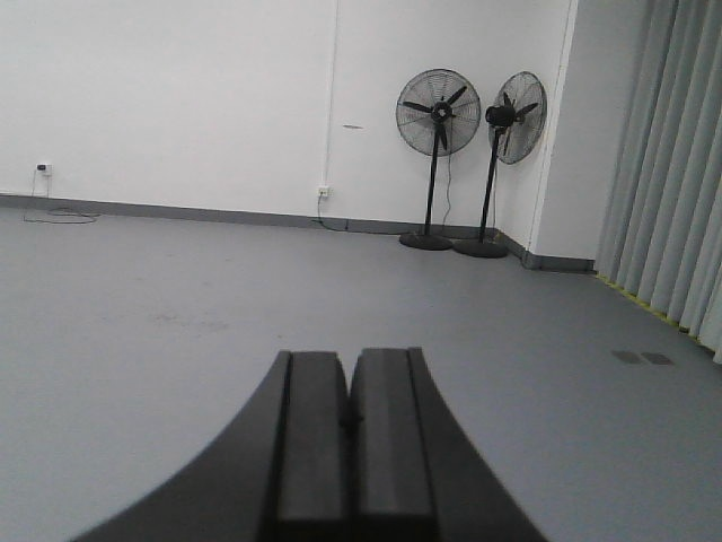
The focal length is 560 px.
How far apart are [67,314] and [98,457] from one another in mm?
1097

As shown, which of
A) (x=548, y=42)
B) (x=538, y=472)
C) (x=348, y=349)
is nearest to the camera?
(x=538, y=472)

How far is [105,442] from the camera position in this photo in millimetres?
1593

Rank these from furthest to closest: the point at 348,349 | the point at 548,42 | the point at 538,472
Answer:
the point at 548,42
the point at 348,349
the point at 538,472

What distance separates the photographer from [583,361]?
2.340 m

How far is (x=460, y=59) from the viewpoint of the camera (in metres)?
4.015

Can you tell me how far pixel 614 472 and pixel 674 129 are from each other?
79.13 inches

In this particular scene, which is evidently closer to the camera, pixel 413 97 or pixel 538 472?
pixel 538 472

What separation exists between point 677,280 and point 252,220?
2.842m

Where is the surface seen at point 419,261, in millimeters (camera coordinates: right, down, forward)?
(462, 95, 3648)

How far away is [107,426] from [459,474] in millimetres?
1814

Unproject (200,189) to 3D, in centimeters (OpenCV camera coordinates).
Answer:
(-113.3, -44.1, 424.7)

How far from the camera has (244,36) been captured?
3.968m

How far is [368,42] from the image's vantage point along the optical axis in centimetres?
398.9

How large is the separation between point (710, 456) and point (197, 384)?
166.6cm

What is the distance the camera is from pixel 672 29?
9.718ft

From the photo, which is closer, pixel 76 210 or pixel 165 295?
pixel 165 295

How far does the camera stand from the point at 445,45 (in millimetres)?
3994

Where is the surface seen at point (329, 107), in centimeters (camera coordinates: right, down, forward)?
(-13.9, -102.4, 409.7)

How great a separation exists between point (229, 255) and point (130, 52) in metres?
1.735

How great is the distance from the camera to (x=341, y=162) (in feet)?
13.786

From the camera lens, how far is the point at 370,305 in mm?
2790
